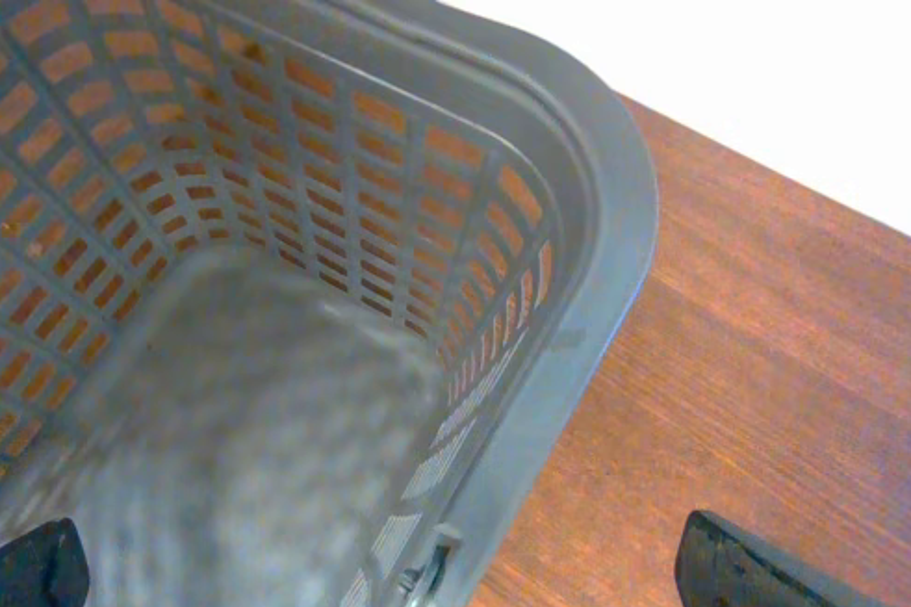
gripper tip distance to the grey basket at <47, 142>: 33.6 centimetres
